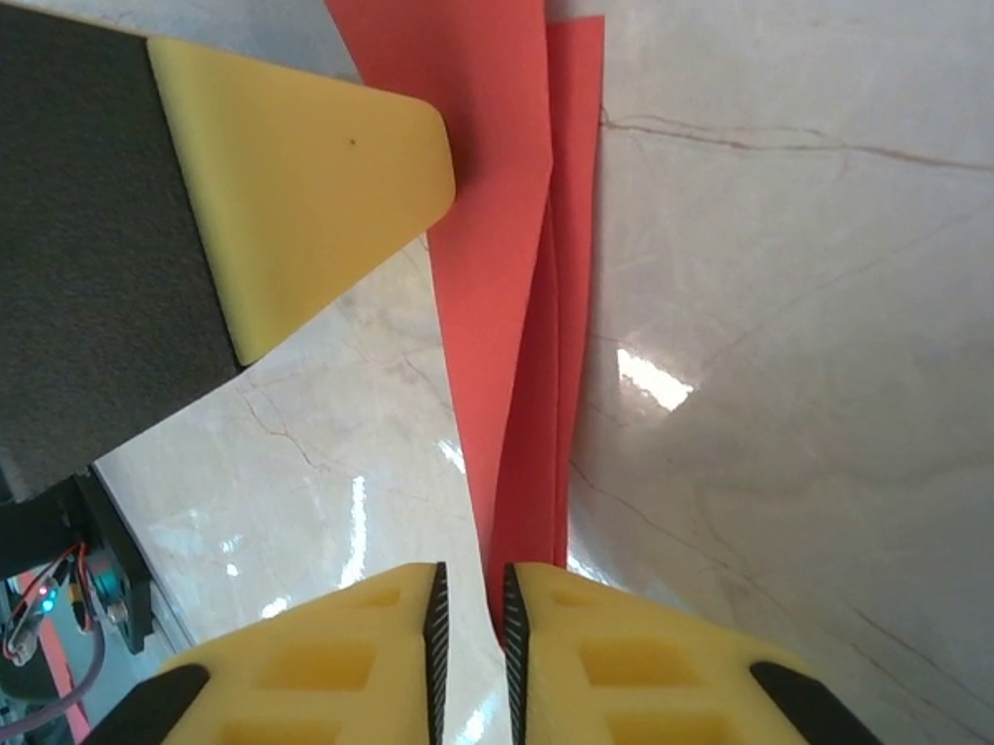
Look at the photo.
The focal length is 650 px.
To line the gripper up with the red paper at (506,282) in its own frame, it must move 1.6 inches up.
The left/right displacement of the red paper at (506,282) relative to the tool tip is 0.2 inches right.
Along the camera's viewing axis, the red paper at (506,282) is 3.7 inches out.
